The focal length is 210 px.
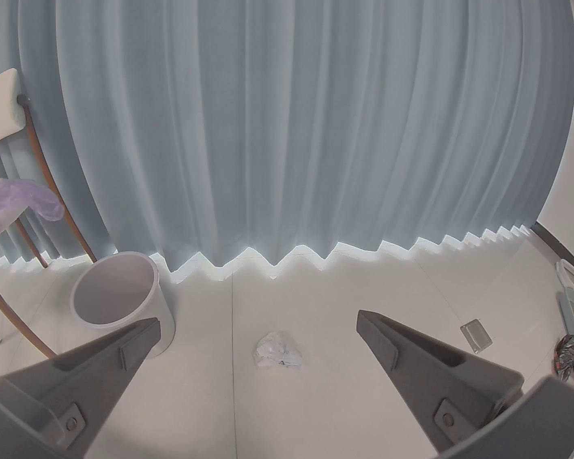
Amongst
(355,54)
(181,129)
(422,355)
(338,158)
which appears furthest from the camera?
(338,158)

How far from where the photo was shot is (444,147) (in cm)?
58.9

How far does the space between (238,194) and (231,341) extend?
440 mm

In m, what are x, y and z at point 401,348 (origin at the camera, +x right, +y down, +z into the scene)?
(0.044, 0.045, 0.070)

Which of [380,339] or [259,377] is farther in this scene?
[259,377]

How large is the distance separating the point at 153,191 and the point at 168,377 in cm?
50.9

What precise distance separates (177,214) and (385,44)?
0.755 meters

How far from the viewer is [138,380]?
16.00 inches

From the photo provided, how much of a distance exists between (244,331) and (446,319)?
69.4cm

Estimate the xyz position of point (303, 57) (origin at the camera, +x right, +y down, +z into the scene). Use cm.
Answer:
(5.0, -40.9, 41.6)

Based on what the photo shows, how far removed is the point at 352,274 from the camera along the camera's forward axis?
79.0 cm

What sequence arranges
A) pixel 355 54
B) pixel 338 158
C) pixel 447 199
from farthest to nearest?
pixel 447 199 > pixel 338 158 > pixel 355 54

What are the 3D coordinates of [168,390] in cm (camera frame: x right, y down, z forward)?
(-28.7, 41.5, 40.9)

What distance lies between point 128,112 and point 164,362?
650 mm

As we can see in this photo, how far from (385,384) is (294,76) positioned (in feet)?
2.621

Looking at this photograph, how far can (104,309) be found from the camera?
434 millimetres

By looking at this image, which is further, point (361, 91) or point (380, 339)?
point (361, 91)

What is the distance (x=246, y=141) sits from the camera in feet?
1.788

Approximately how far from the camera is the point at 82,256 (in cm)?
67.7

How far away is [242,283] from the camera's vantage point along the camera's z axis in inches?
28.43

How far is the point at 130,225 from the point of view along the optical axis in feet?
2.013

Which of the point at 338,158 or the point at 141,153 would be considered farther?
the point at 338,158

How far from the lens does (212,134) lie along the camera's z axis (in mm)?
470
